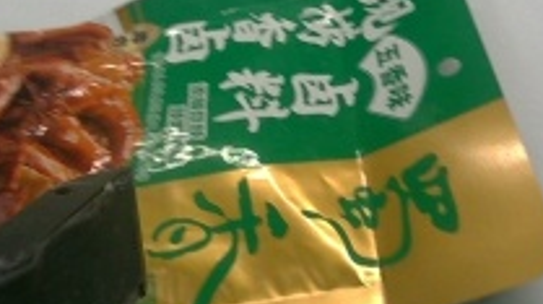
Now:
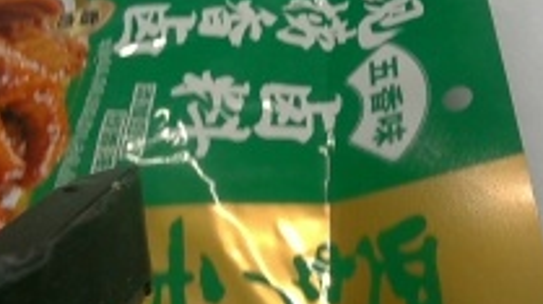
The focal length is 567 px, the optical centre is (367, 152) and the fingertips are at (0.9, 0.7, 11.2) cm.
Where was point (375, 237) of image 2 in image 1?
[399, 175]
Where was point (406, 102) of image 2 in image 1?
[409, 76]
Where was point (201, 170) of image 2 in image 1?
[254, 142]
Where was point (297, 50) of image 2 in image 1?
[316, 47]
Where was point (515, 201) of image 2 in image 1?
[504, 132]
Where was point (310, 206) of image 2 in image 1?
[345, 160]
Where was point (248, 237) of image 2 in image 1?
[299, 187]
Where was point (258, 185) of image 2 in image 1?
[301, 149]
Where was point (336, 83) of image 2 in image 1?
[351, 69]
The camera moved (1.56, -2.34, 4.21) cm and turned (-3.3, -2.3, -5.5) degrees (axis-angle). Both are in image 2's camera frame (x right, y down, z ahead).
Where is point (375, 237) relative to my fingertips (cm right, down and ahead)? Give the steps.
In image 1: (399, 175)
Lens distortion: small
With the camera's turn undone = (399, 175) rotated by (3.3, 2.3, 5.5) degrees = (421, 146)
Disparity in y = 146 - 237 = -91 px
Pixels from centre = 146 - 152 = -6 px
Depth = (focal length · move down - pixels from centre · move ahead) / disparity = (567 · (-2.34) - (-6) · 4.21) / (-91) = (-1326.78 - (-25.26)) / (-91) = -1301.52 / (-91) = 14.3 cm
Right of the camera = (x - centre x) · depth / focal length = (375 - 367) · 14.3 / 567 = 0.2 cm
Down from the camera = (y - centre y) · depth / focal length = (237 - 152) · 14.3 / 567 = 2.1 cm
From the fingertips = (right, down, depth) - fingertips = (0.2, 2.1, 14.3) - (0.9, 0.7, 11.2) = (-0.7, 1.4, 3.1) cm
Would closing now pinch that exact spot? no
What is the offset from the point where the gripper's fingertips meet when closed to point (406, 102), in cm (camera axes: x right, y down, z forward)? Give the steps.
In image 1: (409, 76)
Lens distortion: small
With the camera's turn undone = (409, 76) rotated by (3.3, 2.3, 5.5) degrees = (441, 48)
Disparity in y = 48 - 102 = -54 px
Pixels from centre = 48 - 152 = -104 px
Depth = (focal length · move down - pixels from centre · move ahead) / disparity = (567 · (-2.34) - (-104) · 4.21) / (-54) = (-1326.78 - (-437.84)) / (-54) = -888.94 / (-54) = 16.5 cm
Right of the camera = (x - centre x) · depth / focal length = (406 - 367) · 16.5 / 567 = 1.1 cm
Down from the camera = (y - centre y) · depth / focal length = (102 - 152) · 16.5 / 567 = -1.5 cm
From the fingertips = (right, down, depth) - fingertips = (1.1, -1.5, 16.5) - (0.9, 0.7, 11.2) = (0.2, -2.2, 5.3) cm
Would closing now pinch that exact spot? no
